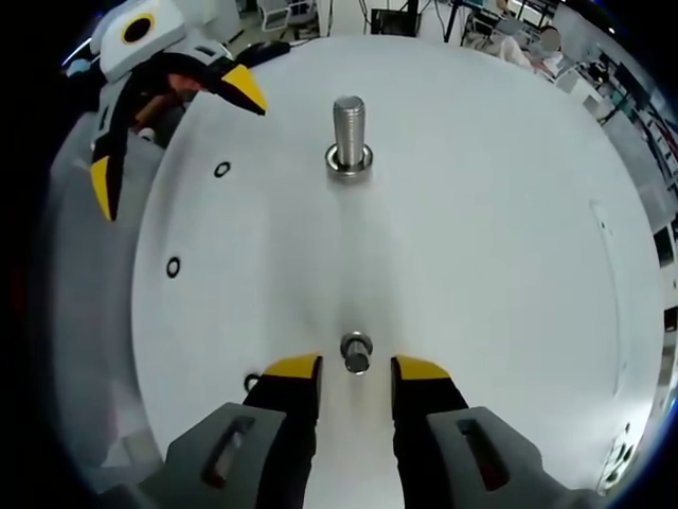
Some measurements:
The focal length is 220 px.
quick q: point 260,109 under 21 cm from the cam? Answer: yes
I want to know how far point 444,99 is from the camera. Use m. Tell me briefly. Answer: In this image, the depth of point 444,99 is roughly 0.201 m.
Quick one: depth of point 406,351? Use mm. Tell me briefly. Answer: Point 406,351 lies at roughly 129 mm from the camera.
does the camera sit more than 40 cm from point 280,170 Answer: no
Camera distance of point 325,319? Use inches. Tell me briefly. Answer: The distance from the camera to point 325,319 is 5.4 in.
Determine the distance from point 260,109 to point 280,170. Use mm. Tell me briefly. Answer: From point 260,109 to point 280,170 it is 56 mm.
